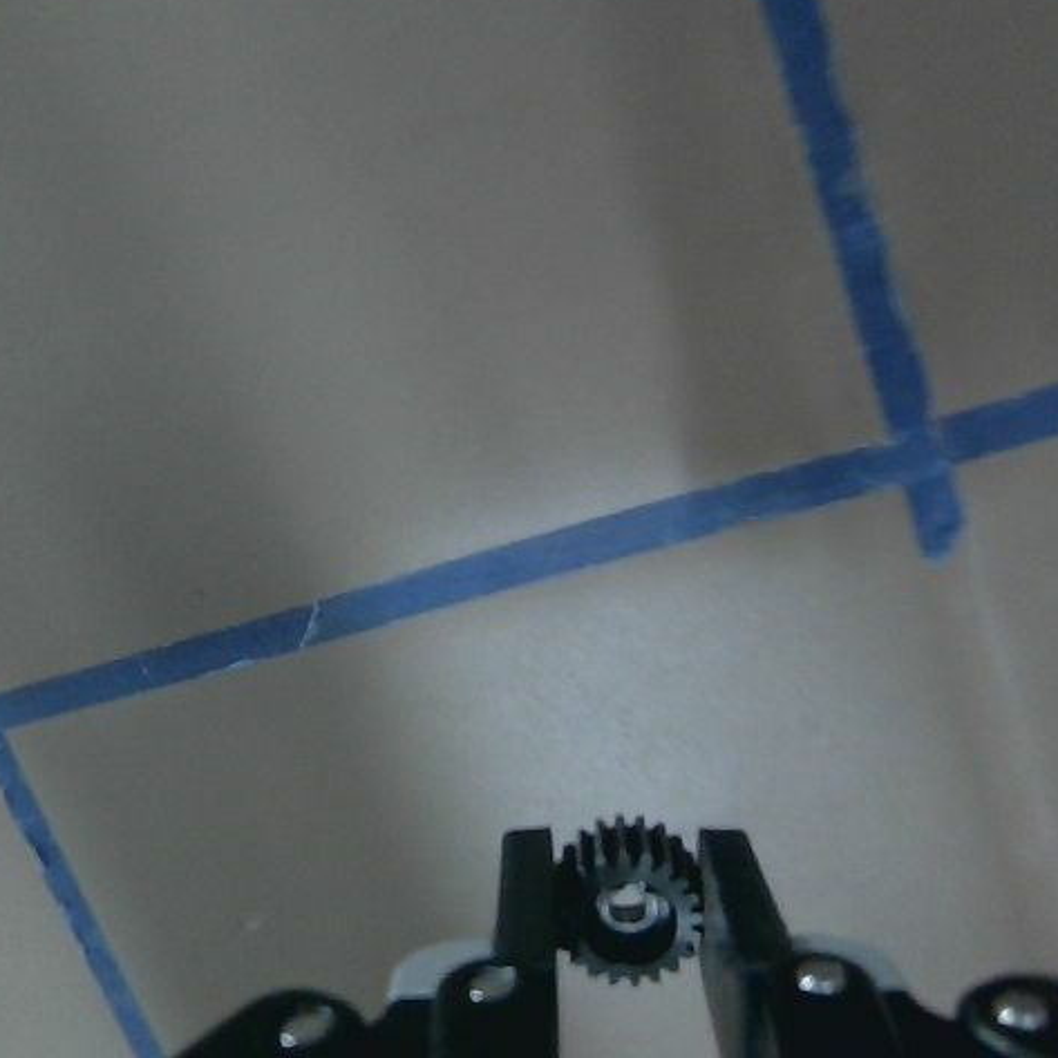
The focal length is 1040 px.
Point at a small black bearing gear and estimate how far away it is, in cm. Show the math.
Position in the image: (629, 891)
Edges: (629, 824), (629, 978)
Span in pixels = 978 − 824 = 154 px
Real span ≈ 2.0 cm
Distance = focal length × real span ÷ span in pixels = 1040 × 2.0 ÷ 154 = 13.5 cm
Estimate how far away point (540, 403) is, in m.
0.18
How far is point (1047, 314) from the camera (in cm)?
16.4
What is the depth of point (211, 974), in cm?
23.9
